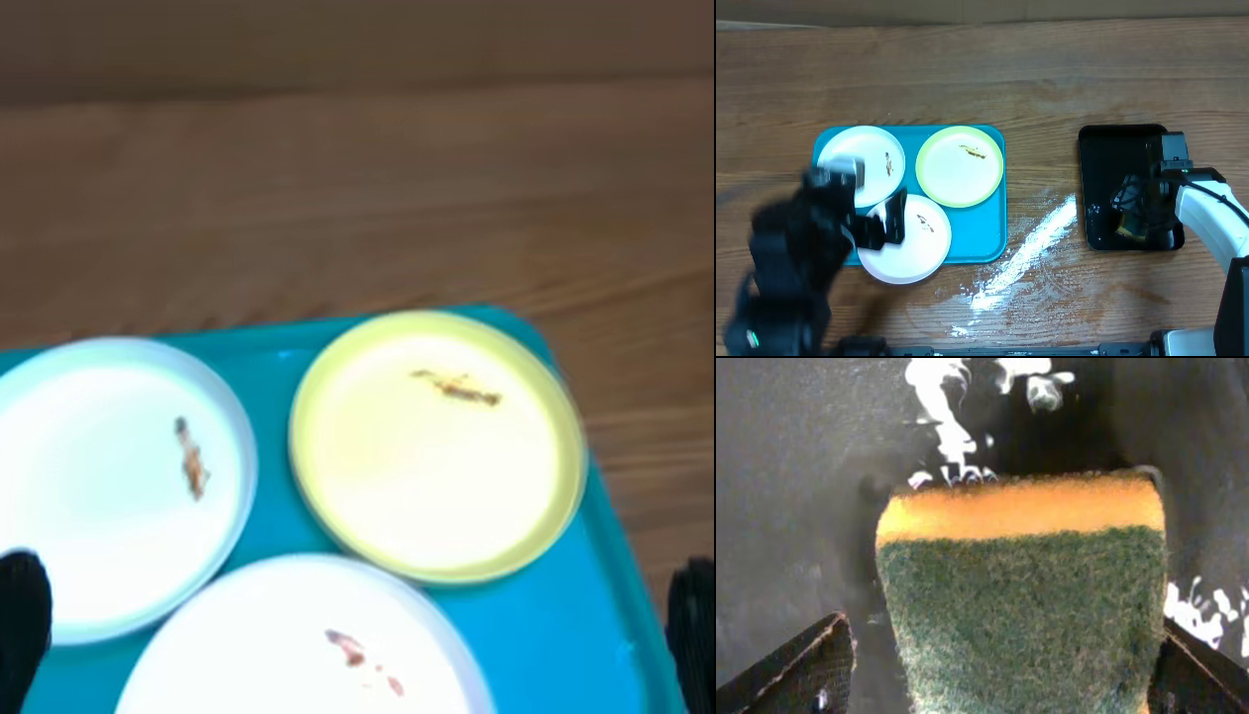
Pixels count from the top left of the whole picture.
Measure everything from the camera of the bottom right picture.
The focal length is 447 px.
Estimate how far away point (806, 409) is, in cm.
10.5
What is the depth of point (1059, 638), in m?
0.083
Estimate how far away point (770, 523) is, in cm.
11.2
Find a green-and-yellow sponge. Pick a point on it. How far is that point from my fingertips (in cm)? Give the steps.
Where the fingertips would meet: at (993, 639), depth ≈ 9.5 cm
Green-and-yellow sponge: at (1020, 589), depth ≈ 8.2 cm
Ahead = object depth - fingertip depth = 8.2 - 9.5 = -1.3 cm
Right of the fingertips ≈ 0.5 cm
Down from the fingertips ≈ -1.4 cm
Distance = √(ahead² + right² + down²) = √((-1.3)² + 0.5² + (-1.4)²) = 2.0 cm
